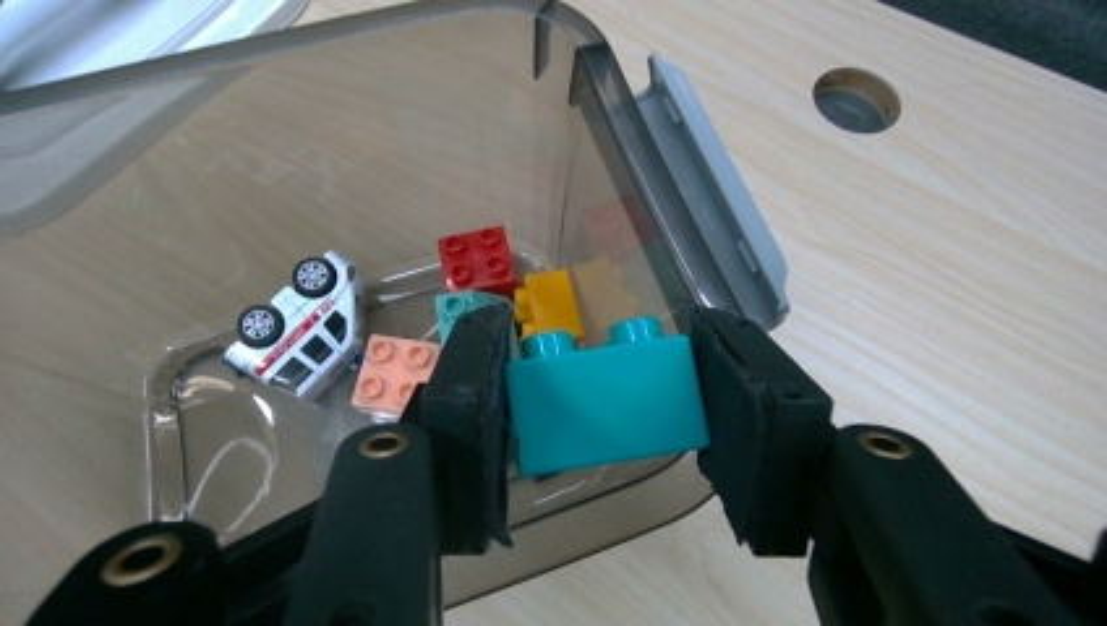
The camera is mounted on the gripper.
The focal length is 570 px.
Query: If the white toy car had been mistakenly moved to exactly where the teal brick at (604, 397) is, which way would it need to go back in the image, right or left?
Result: Left.
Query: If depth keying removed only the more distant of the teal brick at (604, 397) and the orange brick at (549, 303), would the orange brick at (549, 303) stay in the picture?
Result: No.
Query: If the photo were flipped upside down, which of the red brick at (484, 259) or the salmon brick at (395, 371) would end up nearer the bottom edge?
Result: The red brick.
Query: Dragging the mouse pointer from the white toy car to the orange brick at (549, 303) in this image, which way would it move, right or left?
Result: Right.
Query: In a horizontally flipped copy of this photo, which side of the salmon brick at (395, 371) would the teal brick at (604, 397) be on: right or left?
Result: Left.
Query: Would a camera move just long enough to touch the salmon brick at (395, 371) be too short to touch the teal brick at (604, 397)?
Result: No.
